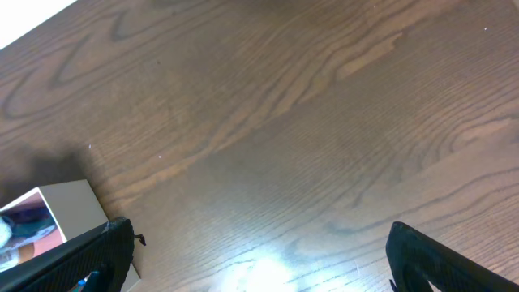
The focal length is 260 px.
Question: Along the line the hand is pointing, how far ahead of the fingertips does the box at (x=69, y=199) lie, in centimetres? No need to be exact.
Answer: 24 cm.

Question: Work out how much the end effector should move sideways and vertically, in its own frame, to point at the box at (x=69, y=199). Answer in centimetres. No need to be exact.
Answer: Left by 28 cm and down by 16 cm.

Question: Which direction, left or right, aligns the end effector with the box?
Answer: Left.

